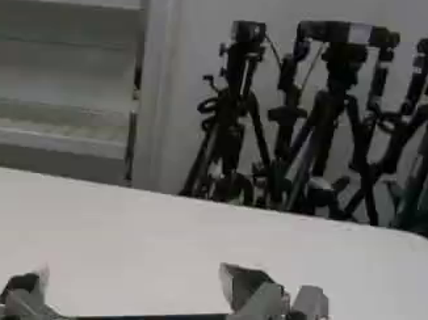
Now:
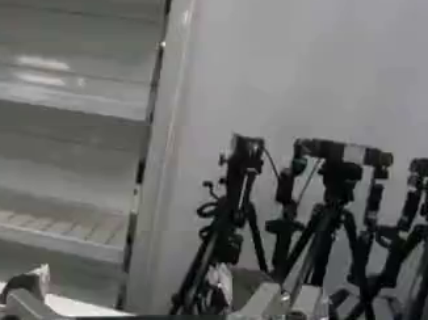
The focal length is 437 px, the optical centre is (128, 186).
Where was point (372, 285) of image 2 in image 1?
[372, 173]
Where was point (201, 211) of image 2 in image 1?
[202, 107]
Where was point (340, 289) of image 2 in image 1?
[342, 176]
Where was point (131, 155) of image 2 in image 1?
[128, 55]
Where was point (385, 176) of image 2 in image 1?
[390, 58]
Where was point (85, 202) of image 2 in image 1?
[85, 107]
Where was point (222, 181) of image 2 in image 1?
[223, 73]
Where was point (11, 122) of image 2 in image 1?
[1, 28]
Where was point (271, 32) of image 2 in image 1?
out of view
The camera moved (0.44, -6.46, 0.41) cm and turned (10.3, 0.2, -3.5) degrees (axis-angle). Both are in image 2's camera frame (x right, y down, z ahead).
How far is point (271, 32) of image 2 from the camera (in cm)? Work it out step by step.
Same point in image 1: out of view, so can't triangulate
Depth by eye: about 151.8 cm
